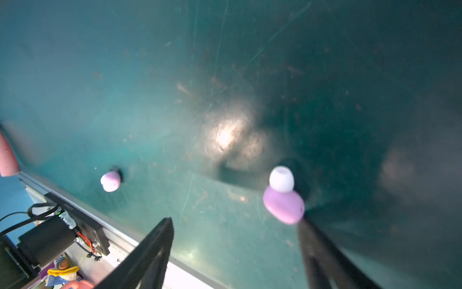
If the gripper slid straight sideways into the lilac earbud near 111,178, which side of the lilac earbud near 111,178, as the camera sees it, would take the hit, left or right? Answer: Right
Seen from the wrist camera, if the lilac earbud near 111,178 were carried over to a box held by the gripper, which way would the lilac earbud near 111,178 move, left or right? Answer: Right
